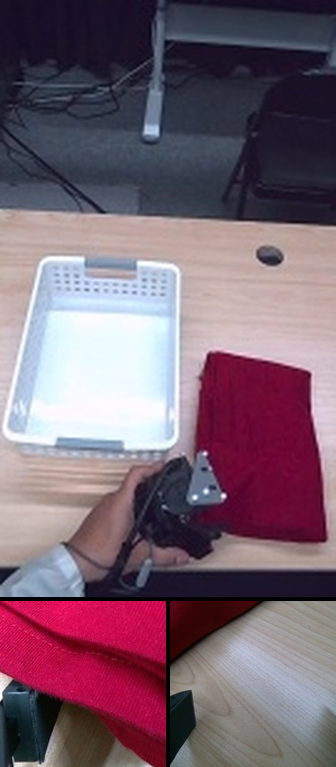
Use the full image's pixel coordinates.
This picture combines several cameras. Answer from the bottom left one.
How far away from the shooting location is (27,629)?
0.285ft

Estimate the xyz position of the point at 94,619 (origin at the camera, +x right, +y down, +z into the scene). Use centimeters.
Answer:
(0.4, -2.0, 7.5)

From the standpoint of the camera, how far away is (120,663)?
6.8 cm

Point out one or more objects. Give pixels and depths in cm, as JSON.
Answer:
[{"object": "folded red cloth", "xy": [103, 616], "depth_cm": 7.4}]

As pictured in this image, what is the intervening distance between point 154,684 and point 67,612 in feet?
0.13

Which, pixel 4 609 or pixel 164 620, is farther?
pixel 4 609

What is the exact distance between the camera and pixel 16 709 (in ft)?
0.25

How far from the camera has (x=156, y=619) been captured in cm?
6.4

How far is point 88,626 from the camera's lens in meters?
0.07

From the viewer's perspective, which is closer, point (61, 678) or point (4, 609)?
point (61, 678)

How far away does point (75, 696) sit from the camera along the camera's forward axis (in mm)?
69

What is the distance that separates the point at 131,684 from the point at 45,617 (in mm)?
41

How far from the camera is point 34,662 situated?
8.0cm

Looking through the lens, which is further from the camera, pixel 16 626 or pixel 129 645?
pixel 16 626

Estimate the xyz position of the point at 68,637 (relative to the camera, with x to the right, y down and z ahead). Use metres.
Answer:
(-0.004, -0.015, 0.078)

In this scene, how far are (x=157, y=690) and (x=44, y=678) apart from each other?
1.34 inches

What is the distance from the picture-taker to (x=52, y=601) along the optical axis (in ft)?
0.29

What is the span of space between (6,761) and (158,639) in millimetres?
46
